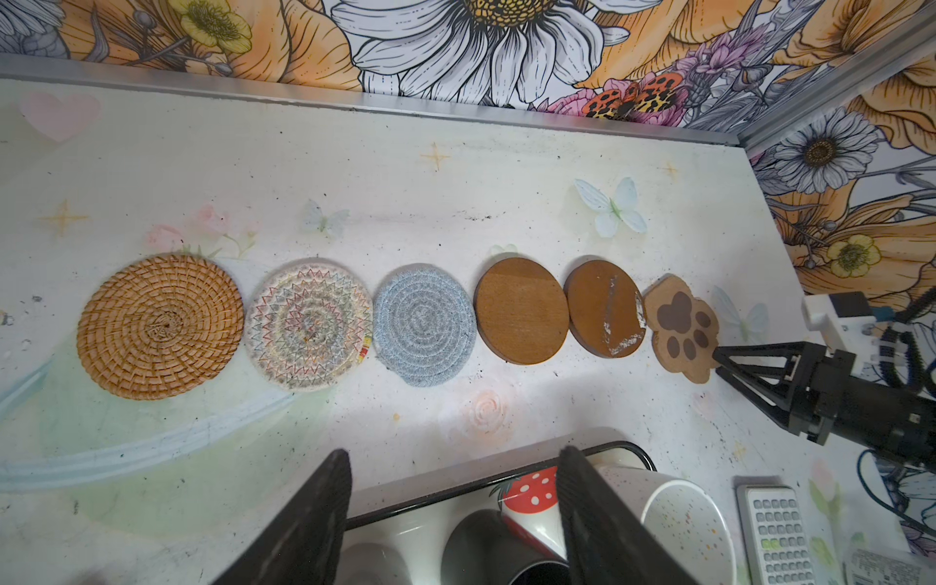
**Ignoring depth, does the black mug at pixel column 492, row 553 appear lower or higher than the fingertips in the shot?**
In the shot, the black mug at pixel column 492, row 553 appears lower than the fingertips.

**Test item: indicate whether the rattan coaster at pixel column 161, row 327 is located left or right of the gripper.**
Left, as far as I can tell.

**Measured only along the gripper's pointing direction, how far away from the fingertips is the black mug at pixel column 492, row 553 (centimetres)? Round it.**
Close to 6cm.

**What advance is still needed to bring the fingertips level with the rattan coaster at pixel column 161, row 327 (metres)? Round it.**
0.16m ahead.

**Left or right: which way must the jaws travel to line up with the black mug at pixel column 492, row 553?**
Hmm, right.

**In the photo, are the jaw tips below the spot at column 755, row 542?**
No.

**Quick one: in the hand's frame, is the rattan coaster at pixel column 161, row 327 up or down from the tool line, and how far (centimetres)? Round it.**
Go 6cm down.

